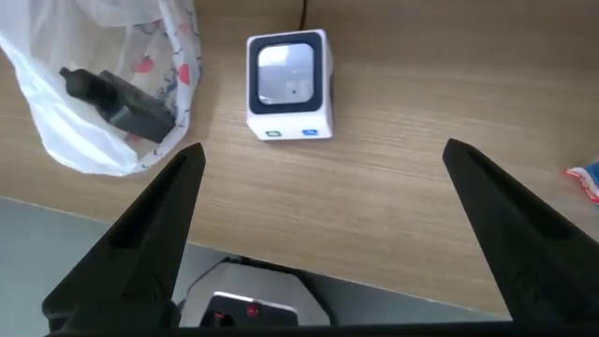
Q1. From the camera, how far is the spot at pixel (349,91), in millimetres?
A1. Around 381 millimetres.

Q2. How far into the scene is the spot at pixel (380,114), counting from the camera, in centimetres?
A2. Looks like 36.7 centimetres.

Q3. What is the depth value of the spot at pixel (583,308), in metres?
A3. Maybe 0.064 metres.

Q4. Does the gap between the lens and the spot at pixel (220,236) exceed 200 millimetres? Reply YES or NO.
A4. YES.

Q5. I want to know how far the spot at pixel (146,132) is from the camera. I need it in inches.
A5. The depth is 15.1 inches.

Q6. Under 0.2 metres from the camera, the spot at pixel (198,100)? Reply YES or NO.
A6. NO.

